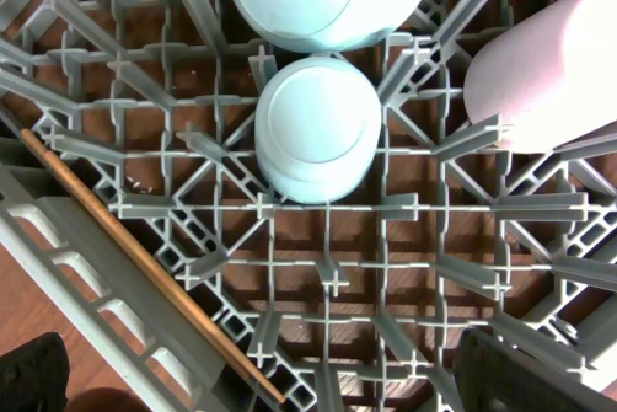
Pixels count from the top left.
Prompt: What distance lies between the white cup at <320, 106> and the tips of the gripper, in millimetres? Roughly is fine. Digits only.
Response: 123

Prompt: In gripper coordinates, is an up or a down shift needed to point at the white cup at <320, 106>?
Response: up

